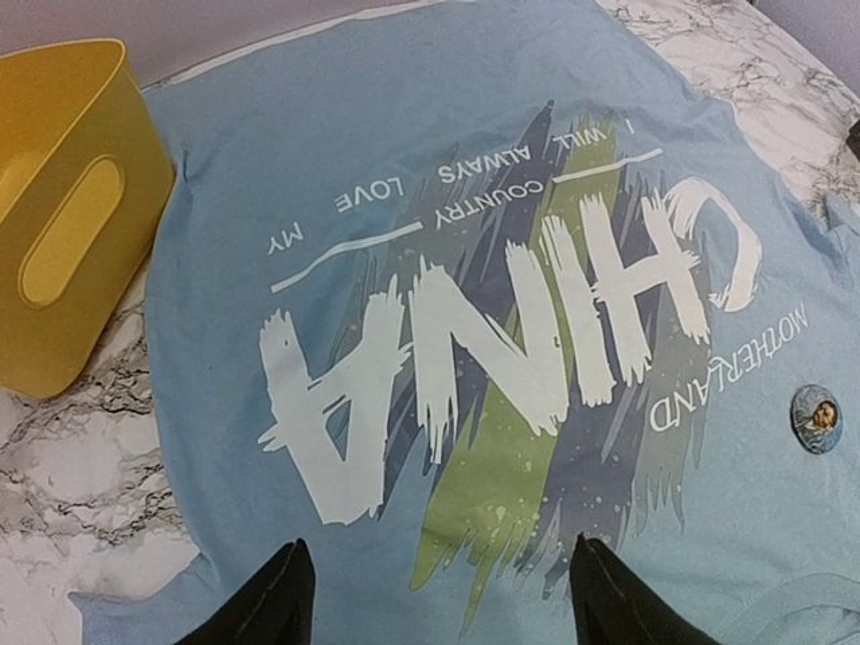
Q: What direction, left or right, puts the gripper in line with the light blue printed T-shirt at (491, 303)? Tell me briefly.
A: Right!
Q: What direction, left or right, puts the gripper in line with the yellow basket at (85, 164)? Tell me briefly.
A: Left!
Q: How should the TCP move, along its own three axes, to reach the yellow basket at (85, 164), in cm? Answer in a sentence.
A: Go 17.2 centimetres left, 9.3 centimetres up and 11.9 centimetres forward.
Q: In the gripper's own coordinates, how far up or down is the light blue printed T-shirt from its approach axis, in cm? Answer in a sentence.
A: The light blue printed T-shirt is 0.2 centimetres up.
